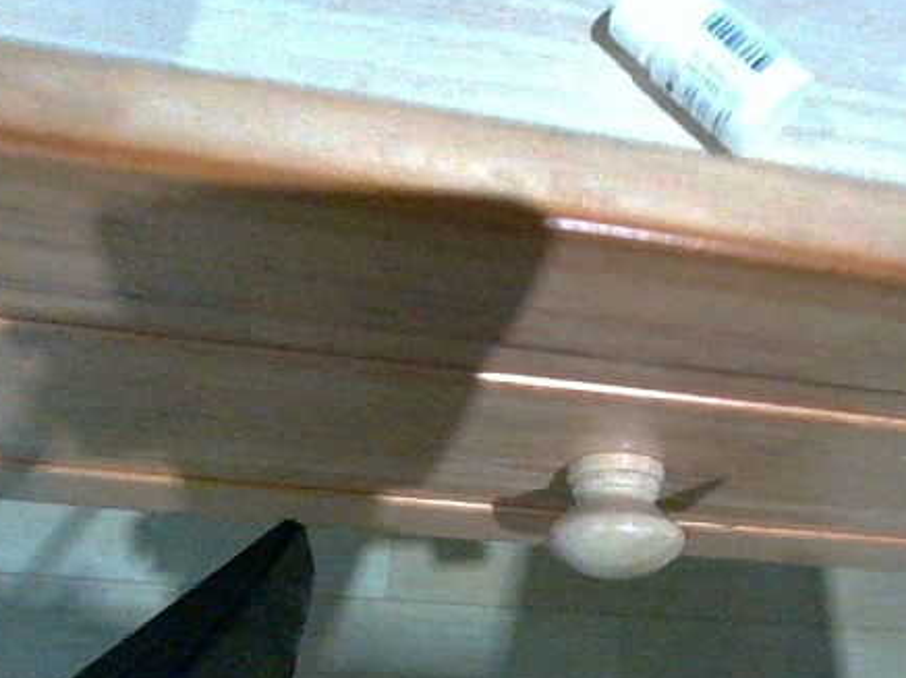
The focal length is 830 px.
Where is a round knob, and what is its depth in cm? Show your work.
Location: (614, 538)
Endpoints: (616, 453), (616, 577)
Apparent size = 577 − 453 = 124 px
Physical size ≈ 1.9 cm
Distance from the camera = focal length × physical size / apparent size = 830 × 1.9 / 124 = 12.7 cm
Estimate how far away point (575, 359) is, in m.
0.102
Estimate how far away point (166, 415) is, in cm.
12.5
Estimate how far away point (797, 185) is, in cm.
8.4
